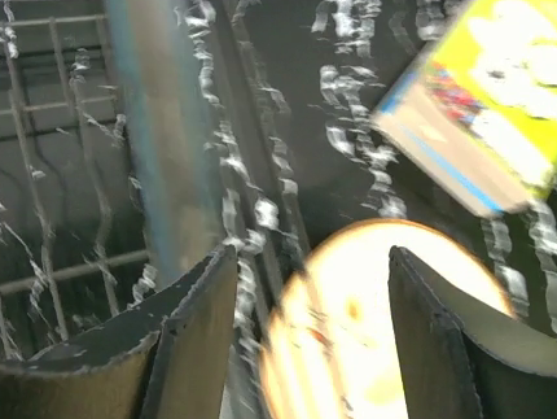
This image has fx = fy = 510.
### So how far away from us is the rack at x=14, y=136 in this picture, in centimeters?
It's roughly 35.4 centimeters from the lens.

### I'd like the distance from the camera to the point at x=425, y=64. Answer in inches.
Roughly 14.3 inches.

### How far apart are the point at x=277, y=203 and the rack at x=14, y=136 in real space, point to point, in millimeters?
roughly 187 millimeters

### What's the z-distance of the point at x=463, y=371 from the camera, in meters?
About 0.072 meters from the camera.

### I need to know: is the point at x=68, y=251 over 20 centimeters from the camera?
Yep

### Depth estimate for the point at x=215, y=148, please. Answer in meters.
Estimated at 0.387 meters.

